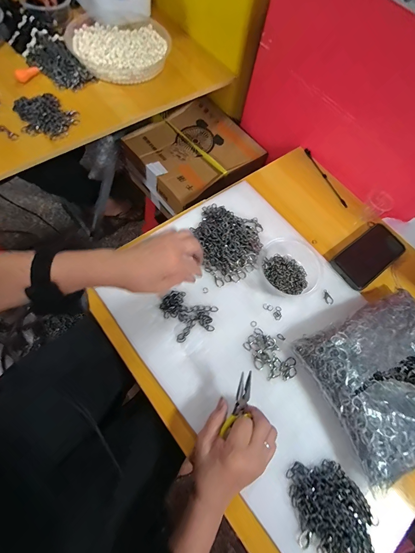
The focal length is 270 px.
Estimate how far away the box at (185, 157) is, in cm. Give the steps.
Edge pixels: (136, 184), (240, 128)
Actual size ~ 34.8 cm
Size in the image = sqrt((240 - 136)**2 + (184 - 128)**2) = 118 px
Depth = focal length * actual size / size in the image = 270 * 34.8 / 118 = 79.6 cm
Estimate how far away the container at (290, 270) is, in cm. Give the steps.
Edge pixels: (259, 266), (322, 266)
Actual size ~ 11.9 cm
Size in the image = 322 - 259 = 63 px
Depth = focal length * actual size / size in the image = 270 * 11.9 / 63 = 51.0 cm
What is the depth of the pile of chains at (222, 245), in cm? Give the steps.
Edge pixels: (221, 206), (221, 286)
Actual size ~ 15.3 cm
Size in the image = 286 - 206 = 80 px
Depth = focal length * actual size / size in the image = 270 * 15.3 / 80 = 51.6 cm
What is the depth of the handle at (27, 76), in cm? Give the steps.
Edge pixels: (14, 77), (40, 72)
Actual size ~ 5.7 cm
Size in the image = sqrt((40 - 14)**2 + (77 - 72)**2) = 26 px
Depth = focal length * actual size / size in the image = 270 * 5.7 / 26 = 59.2 cm
